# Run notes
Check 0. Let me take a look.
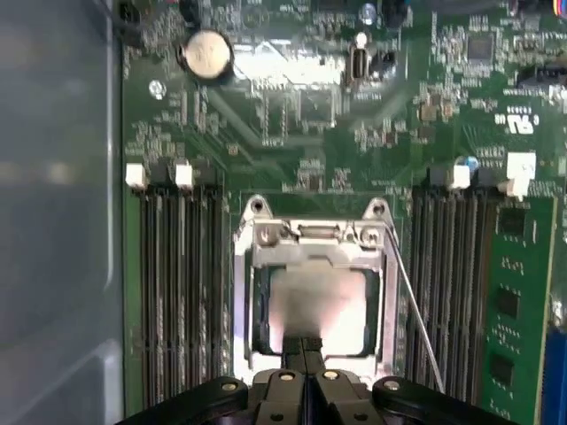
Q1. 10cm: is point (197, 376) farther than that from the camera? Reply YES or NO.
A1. YES

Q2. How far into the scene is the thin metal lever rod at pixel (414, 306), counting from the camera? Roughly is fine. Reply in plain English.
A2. The distance from the camera to the thin metal lever rod at pixel (414, 306) is 16cm.

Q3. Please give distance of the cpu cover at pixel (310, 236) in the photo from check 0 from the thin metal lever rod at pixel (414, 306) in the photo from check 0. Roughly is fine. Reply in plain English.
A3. The Euclidean distance from the cpu cover at pixel (310, 236) in the photo from check 0 to the thin metal lever rod at pixel (414, 306) in the photo from check 0 measures 6cm.

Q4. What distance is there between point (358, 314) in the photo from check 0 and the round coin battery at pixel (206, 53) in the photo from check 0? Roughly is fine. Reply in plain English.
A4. Point (358, 314) in the photo from check 0 and the round coin battery at pixel (206, 53) in the photo from check 0 are 13cm apart.

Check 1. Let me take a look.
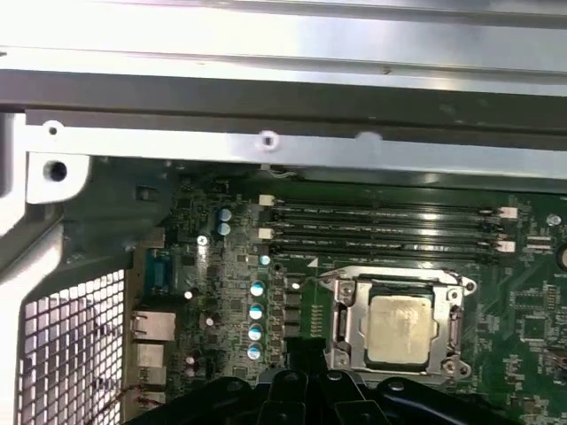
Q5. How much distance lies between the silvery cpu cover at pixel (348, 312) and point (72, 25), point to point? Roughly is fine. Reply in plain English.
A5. The direct distance between the silvery cpu cover at pixel (348, 312) and point (72, 25) works out to 28cm.

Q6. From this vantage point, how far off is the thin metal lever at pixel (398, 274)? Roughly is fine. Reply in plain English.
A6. The z-distance from the camera to the thin metal lever at pixel (398, 274) is 23cm.

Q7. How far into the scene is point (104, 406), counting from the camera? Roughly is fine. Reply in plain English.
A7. The camera sees point (104, 406) at a depth of 18cm.

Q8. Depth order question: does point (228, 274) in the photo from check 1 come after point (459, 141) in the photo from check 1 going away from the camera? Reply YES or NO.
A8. YES

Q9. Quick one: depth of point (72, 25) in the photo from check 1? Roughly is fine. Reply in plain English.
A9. Point (72, 25) in the photo from check 1 appears at a camera distance of 25cm.

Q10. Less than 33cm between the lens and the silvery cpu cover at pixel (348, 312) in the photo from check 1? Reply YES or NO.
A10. YES

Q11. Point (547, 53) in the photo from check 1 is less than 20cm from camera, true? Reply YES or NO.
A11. NO

